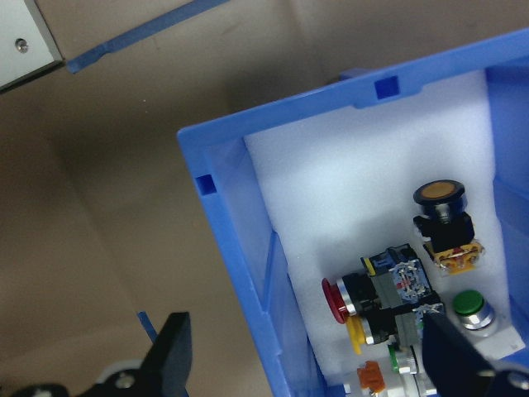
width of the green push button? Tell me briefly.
I'd say 2.4 cm.
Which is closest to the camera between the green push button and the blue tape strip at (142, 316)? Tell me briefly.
Should be the green push button.
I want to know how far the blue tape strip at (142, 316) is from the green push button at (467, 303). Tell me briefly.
Straight line: 30.1 cm.
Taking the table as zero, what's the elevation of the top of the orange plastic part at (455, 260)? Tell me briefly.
Its top is 5.8 cm up.
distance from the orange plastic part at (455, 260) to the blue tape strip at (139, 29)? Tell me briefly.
Somewhere around 30.2 cm.
